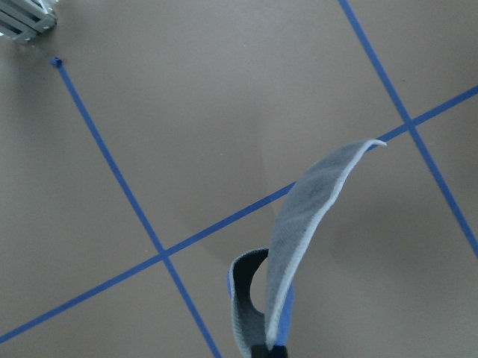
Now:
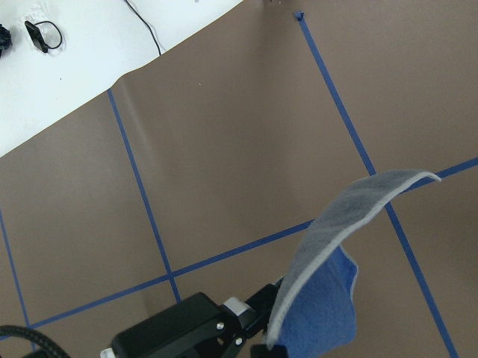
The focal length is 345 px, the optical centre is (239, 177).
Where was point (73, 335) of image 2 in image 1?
out of view
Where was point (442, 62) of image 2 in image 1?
[202, 116]
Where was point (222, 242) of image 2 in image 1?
[5, 319]
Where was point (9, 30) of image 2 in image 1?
out of view
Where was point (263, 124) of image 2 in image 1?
[34, 184]
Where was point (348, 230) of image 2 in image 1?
moved
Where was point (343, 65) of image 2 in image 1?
[110, 118]
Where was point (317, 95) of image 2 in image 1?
[87, 151]
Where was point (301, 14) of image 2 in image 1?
[58, 61]
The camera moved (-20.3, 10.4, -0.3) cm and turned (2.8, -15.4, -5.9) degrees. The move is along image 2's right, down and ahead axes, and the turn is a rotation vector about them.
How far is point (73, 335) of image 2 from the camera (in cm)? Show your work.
Match in image 1: out of view, so can't triangulate
Depth by eye: about 72.6 cm
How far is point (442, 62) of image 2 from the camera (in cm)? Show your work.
Match in image 1: (202, 116)
Lens distortion: small
With the camera's turn undone = (202, 116) rotated by (-2.8, 15.4, 5.9) degrees = (301, 134)
Parallax in x = 301 - 442 = -141 px
Pixels from centre = 301 - 239 = 62 px
Depth = (focal length * move right - pixels from centre * move ahead) / parallax = (345 * (-20.3) - 62 * (-0.3)) / (-141) = (-7003.5 - (-18.6)) / (-141) = -6984.9 / (-141) = 49.5 cm
